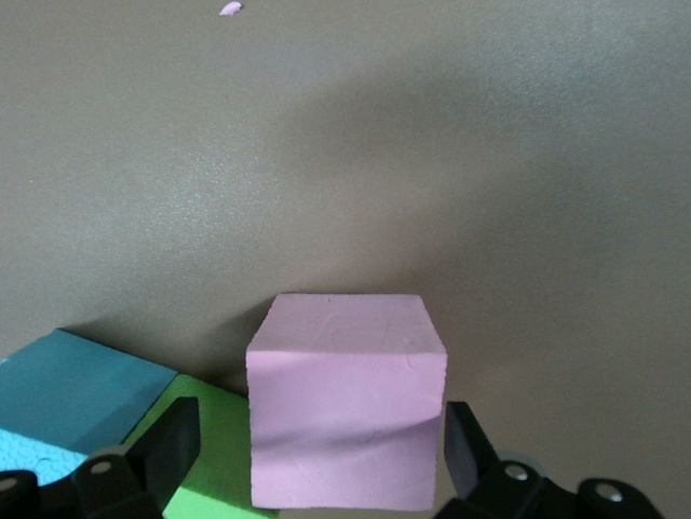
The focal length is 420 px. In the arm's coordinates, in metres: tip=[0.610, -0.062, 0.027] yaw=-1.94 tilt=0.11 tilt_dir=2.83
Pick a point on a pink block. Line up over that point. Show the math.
Pink block: pixel (346, 415)
Spot straight below the gripper: (322, 422)
Offset right in the picture ≈ 0.010 m
Offset up in the picture ≈ 0.019 m
Picture right, in the arm's axes = (cos(yaw), sin(yaw)) = (cos(-1.94), sin(-1.94)) = (-0.361, -0.933)
Picture up, in the arm's axes = (-sin(yaw), cos(yaw)) = (0.933, -0.361)
Move = offset right * picture right + offset up * picture up = 0.010 * (-0.361, -0.933) + 0.019 * (0.933, -0.361) = (0.014, -0.016) m
Goal = tip + move = (0.610, -0.062) + (0.014, -0.016) = (0.624, -0.078) m
Length of the move = sqrt(0.014^2 + (-0.016)^2) = 0.021 m
Lined up already (within 0.02 m)? 0.021 >= 0.02, so no
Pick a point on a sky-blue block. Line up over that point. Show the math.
Sky-blue block: pixel (66, 395)
Spot straight below the gripper: (322, 422)
Offset right in the picture ≈ -0.096 m
Offset up in the picture ≈ 0.016 m
Picture right, in the arm's axes = (cos(yaw), sin(yaw)) = (cos(-1.94), sin(-1.94)) = (-0.361, -0.933)
Picture up, in the arm's axes = (-sin(yaw), cos(yaw)) = (0.933, -0.361)
Move = offset right * picture right + offset up * picture up = -0.096 * (-0.361, -0.933) + 0.016 * (0.933, -0.361) = (0.050, 0.084) m
Goal = tip + move = (0.610, -0.062) + (0.050, 0.084) = (0.660, 0.022) m
Length of the move = sqrt(0.050^2 + 0.084^2) = 0.098 m
Lined up already (within 0.02 m)? 0.098 >= 0.02, so no
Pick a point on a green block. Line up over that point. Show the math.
Green block: pixel (216, 464)
Spot straight below the gripper: (322, 422)
Offset right in the picture ≈ -0.040 m
Offset up in the picture ≈ -0.010 m
Picture right, in the arm's axes = (cos(yaw), sin(yaw)) = (cos(-1.94), sin(-1.94)) = (-0.361, -0.933)
Picture up, in the arm's axes = (-sin(yaw), cos(yaw)) = (0.933, -0.361)
Move = offset right * picture right + offset up * picture up = -0.040 * (-0.361, -0.933) + (-0.010) * (0.933, -0.361) = (0.005, 0.041) m
Goal = tip + move = (0.610, -0.062) + (0.005, 0.041) = (0.615, -0.021) m
Length of the move = sqrt(0.005^2 + 0.041^2) = 0.041 m
Lined up already (within 0.02 m)? 0.041 >= 0.02, so no
